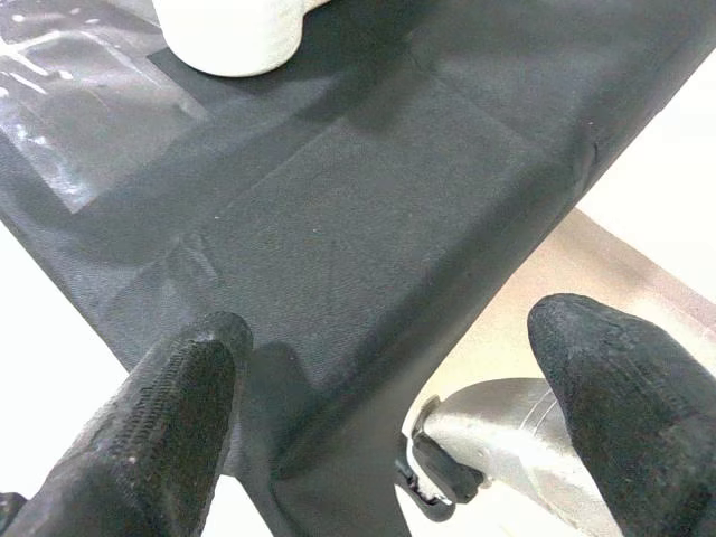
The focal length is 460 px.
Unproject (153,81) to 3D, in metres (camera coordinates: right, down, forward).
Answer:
(-0.087, -0.077, 0.185)

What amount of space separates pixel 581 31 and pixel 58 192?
24.2cm

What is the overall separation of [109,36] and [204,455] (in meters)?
0.20

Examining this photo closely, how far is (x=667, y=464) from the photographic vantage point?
0.06 metres

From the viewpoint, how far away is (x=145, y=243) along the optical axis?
147 mm

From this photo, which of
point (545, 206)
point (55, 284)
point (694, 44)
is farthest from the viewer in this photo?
point (694, 44)

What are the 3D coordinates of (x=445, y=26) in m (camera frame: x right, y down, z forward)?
(0.038, -0.118, 0.220)

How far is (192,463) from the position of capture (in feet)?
0.23

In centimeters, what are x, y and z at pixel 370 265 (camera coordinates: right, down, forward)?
(0.2, -0.1, 15.2)

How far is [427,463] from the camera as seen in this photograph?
1.617 feet

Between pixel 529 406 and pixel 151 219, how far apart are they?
33.0cm

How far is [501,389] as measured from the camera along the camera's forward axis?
16.21 inches

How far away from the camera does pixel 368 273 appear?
0.492ft

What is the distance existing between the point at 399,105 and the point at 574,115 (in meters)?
0.08

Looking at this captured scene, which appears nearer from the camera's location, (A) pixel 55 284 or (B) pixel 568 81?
(A) pixel 55 284

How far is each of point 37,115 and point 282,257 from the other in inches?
4.49

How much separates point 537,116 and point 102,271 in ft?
0.59

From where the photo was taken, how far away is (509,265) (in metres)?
0.17

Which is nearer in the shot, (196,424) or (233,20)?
(196,424)

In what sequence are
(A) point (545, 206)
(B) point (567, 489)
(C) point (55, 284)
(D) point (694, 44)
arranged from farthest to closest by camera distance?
(B) point (567, 489)
(D) point (694, 44)
(A) point (545, 206)
(C) point (55, 284)

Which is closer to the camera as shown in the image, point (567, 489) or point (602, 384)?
point (602, 384)

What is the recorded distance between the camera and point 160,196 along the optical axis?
157mm

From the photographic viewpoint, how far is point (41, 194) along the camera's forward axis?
0.15 m
